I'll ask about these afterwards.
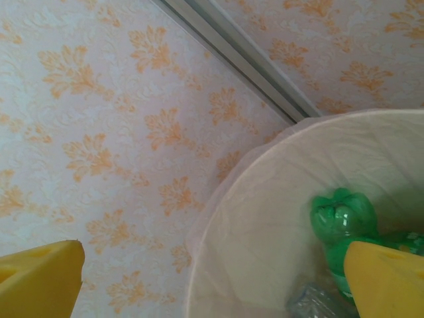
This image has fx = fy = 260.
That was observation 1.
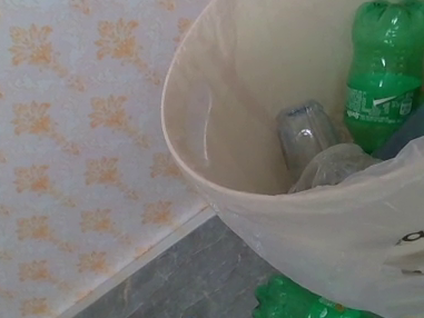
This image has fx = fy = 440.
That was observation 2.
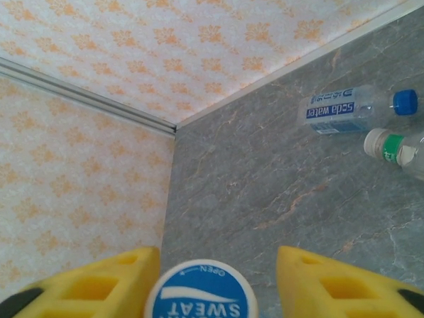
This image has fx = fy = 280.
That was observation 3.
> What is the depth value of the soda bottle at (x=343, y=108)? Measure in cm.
around 39.2 centimetres
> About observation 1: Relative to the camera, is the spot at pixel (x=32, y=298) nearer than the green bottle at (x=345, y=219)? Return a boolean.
true
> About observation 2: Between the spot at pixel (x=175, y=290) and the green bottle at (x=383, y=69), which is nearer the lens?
the green bottle at (x=383, y=69)
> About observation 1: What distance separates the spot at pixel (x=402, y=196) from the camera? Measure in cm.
around 26.7 centimetres
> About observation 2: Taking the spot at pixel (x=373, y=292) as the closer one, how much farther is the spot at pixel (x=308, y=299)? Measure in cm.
around 18.0 centimetres
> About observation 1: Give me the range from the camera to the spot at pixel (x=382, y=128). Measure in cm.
around 19.1 centimetres
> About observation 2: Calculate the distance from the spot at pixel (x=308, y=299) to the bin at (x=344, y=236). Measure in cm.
around 23.3 centimetres
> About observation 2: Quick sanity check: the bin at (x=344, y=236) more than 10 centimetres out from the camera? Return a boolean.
true
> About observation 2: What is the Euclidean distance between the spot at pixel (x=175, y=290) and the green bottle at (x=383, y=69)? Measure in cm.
around 40.6 centimetres
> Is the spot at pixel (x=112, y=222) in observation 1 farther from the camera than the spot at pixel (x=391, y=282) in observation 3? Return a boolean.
true
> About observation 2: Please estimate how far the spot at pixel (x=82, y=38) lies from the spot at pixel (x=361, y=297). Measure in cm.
around 38.7 centimetres
